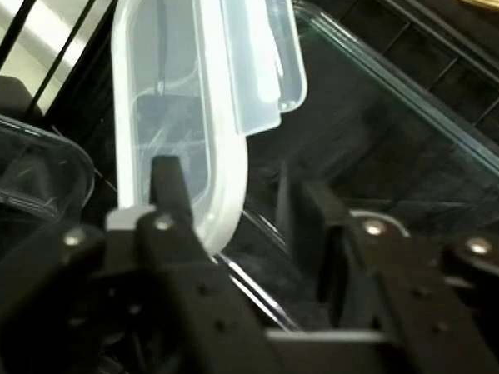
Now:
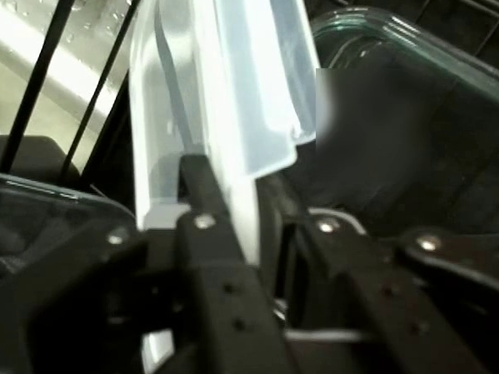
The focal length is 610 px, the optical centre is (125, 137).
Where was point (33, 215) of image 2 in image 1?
[0, 145]
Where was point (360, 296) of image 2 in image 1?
on the gripper
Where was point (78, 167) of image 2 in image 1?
[42, 109]
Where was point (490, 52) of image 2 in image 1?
[394, 52]
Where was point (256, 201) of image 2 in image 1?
moved
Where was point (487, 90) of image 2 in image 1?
[382, 80]
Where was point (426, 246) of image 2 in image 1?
on the gripper
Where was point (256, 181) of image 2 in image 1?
moved
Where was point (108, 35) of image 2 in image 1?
out of view
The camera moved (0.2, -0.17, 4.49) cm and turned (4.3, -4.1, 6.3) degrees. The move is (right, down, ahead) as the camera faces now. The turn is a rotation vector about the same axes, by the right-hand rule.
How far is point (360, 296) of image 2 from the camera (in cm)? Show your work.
In image 1: it moves with the camera, so can't triangulate
Estimated depth ≈ 9.6 cm
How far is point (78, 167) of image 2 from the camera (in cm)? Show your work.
In image 1: (42, 109)
Lens distortion: small
Corrected for the turn = (42, 109) rotated by (-4.3, 4.1, -6.3) degrees = (86, 162)
Disparity in x = 86 - 78 = 8 px, too small to triangulate
Estimated depth ≈ 38.4 cm
